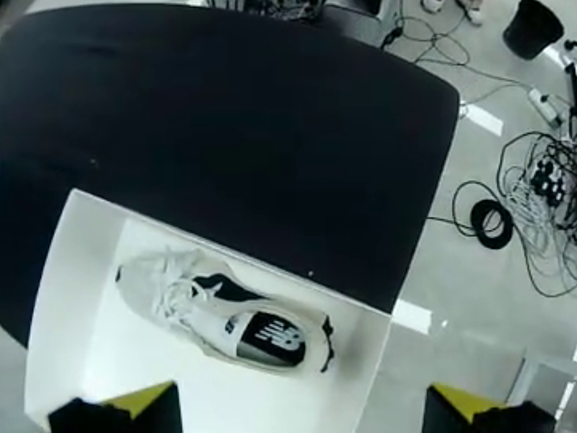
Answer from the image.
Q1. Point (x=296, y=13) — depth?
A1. 1.209 metres

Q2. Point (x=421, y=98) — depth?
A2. 0.481 metres

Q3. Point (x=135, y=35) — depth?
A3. 0.546 metres

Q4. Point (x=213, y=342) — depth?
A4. 0.336 metres

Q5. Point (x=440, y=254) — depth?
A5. 1.175 metres

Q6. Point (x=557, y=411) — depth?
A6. 0.986 metres

